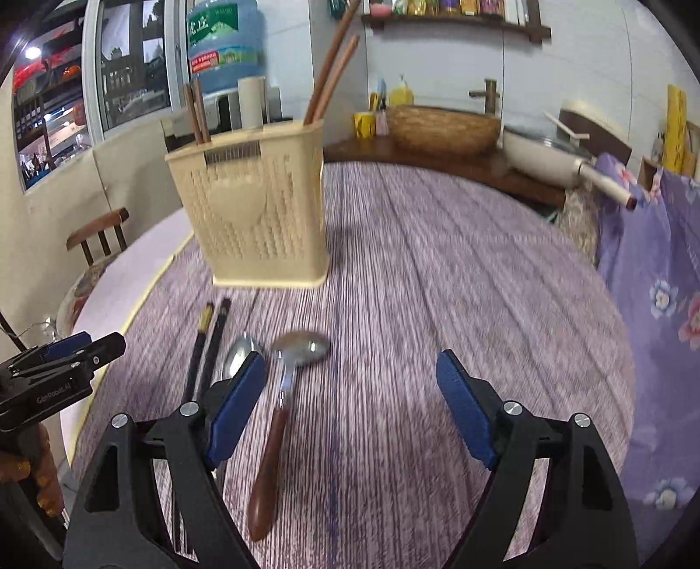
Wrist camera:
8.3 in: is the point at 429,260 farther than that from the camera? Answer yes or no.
yes
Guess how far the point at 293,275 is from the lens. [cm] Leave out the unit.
26.4
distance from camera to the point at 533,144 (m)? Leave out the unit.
0.480
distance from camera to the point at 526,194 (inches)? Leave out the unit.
22.0
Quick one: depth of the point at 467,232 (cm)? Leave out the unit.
34.5
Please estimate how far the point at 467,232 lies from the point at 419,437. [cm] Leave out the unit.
28.4
